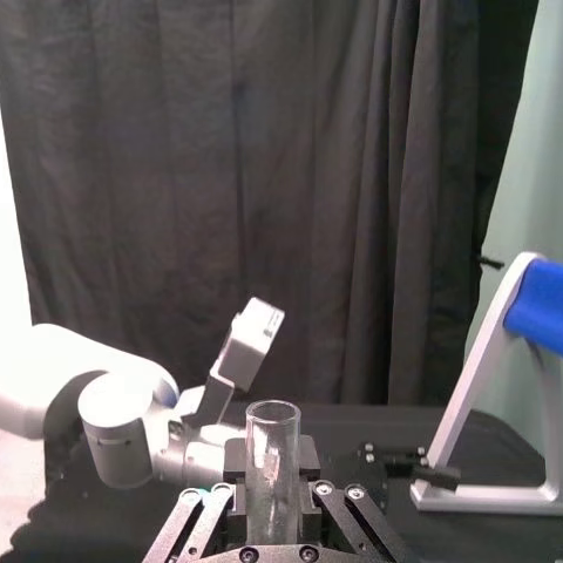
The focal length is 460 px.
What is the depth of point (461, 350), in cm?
82.9
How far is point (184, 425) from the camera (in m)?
0.341
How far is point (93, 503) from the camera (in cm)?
49.6
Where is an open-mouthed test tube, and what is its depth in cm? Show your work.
Position in the image: (272, 462)
Opposite edges: (245, 472), (298, 472)
Size in pixels = 298 - 245 = 53 px
Real size ≈ 1.7 cm
Depth = focal length × real size / size in pixels = 460 × 1.7 / 53 = 14.8 cm
